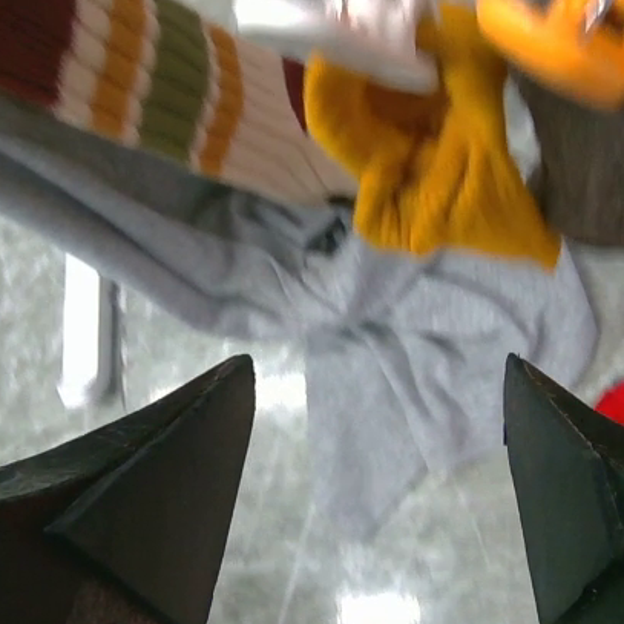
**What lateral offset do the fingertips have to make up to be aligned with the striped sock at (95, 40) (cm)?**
Around 9.3 cm to the left.

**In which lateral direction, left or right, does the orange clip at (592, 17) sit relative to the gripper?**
From what I can see, right.

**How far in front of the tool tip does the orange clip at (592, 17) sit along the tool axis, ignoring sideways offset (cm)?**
1.0 cm in the pointing direction.

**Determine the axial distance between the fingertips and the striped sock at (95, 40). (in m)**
0.105 m more.

